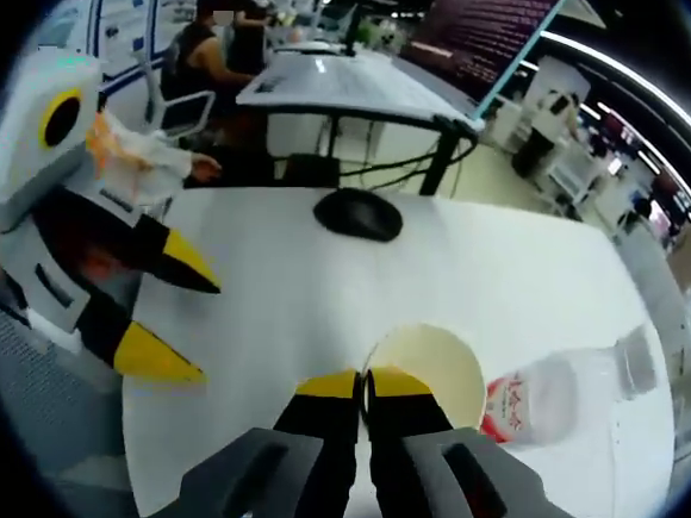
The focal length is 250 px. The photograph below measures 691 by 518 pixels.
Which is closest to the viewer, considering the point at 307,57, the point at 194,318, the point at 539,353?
the point at 194,318

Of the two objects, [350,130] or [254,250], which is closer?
[254,250]

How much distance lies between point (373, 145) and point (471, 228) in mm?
1634

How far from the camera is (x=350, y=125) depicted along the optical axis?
1.749 metres

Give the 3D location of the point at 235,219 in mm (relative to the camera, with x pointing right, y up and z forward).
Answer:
(-126, 44, 267)

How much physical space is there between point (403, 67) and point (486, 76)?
0.812 feet

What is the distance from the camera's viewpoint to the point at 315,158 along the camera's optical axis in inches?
59.78

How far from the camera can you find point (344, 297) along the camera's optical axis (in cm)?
23.2

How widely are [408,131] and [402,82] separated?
63.77 inches

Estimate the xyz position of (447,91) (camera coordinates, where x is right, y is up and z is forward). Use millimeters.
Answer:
(127, 214, 250)

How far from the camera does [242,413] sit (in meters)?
0.151

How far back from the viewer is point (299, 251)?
10.05 inches

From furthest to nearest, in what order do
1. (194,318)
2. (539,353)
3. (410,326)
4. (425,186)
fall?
(425,186), (539,353), (194,318), (410,326)

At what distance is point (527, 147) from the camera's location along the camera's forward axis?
224.1 centimetres

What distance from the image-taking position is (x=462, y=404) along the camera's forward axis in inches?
4.00

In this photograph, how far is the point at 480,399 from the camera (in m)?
0.102

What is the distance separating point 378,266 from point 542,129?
318.8 cm

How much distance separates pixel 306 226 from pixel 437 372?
0.691ft

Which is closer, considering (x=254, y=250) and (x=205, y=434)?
(x=205, y=434)

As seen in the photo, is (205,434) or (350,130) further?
(350,130)

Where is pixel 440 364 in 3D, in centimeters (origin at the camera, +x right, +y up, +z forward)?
(4.9, -5.5, 11.6)

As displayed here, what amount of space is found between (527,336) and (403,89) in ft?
1.091

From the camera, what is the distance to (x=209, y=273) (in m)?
0.143
